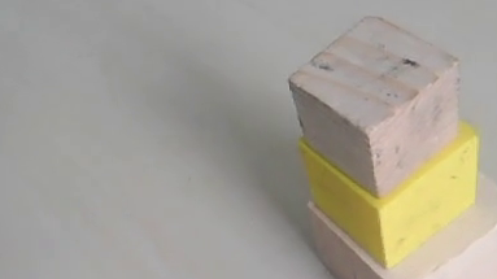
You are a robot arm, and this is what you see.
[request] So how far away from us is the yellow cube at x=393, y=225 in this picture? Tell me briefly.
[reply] The distance from the camera to the yellow cube at x=393, y=225 is 311 mm.
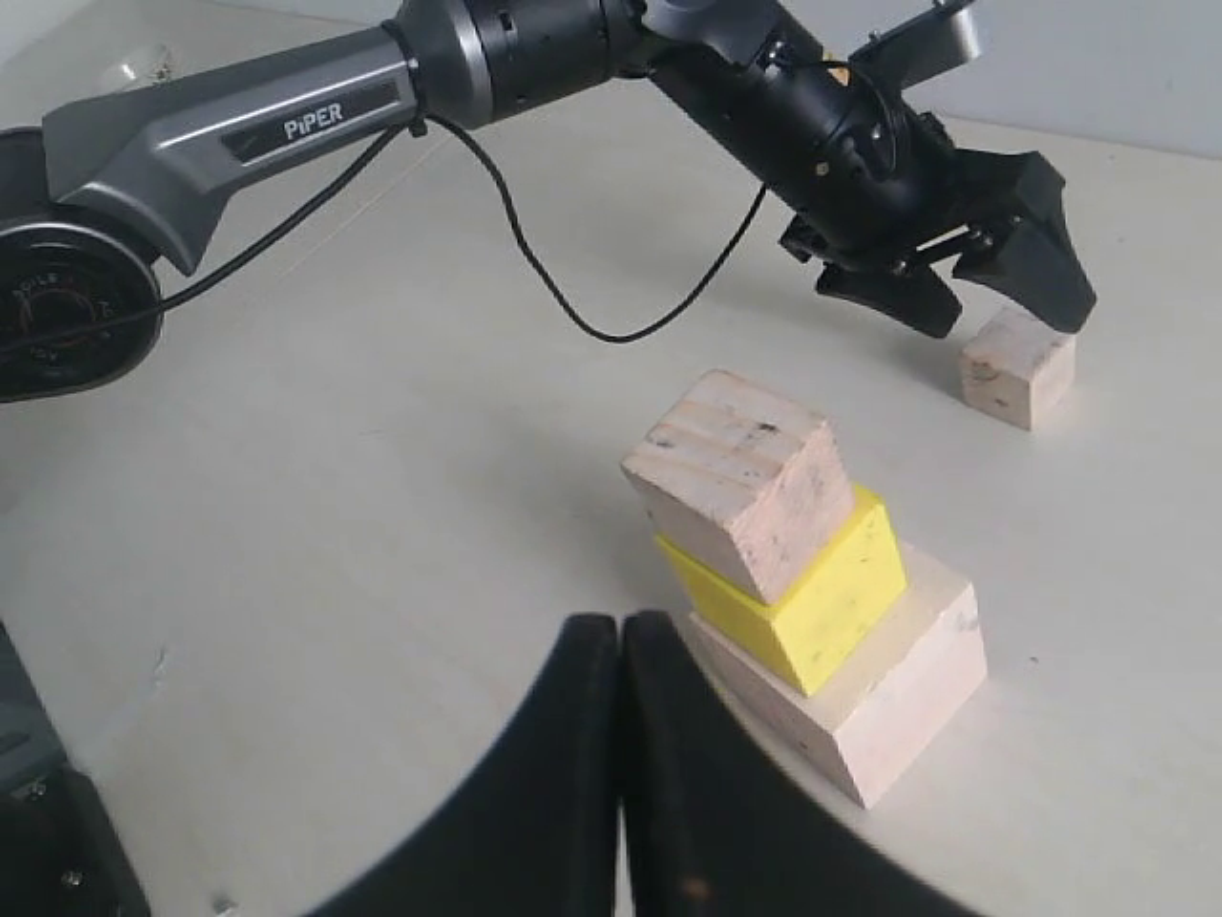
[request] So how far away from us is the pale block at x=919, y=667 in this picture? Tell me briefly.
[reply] The distance from the camera to the pale block at x=919, y=667 is 364 mm.
